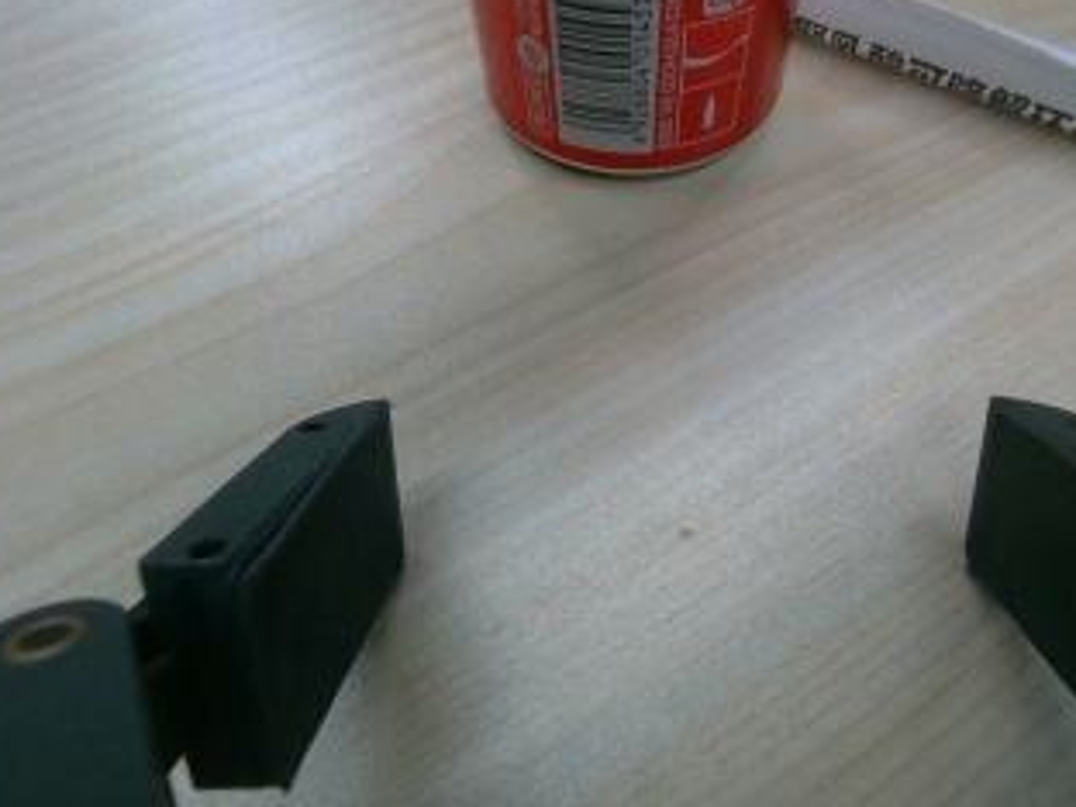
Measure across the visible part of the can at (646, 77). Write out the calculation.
True span ≈ 5.0 cm
Edges: (487, 77), (781, 77)
Span in pixels = 781 − 487 = 294 px
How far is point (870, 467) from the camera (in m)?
0.111
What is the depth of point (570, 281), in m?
0.126
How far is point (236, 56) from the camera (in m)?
0.152
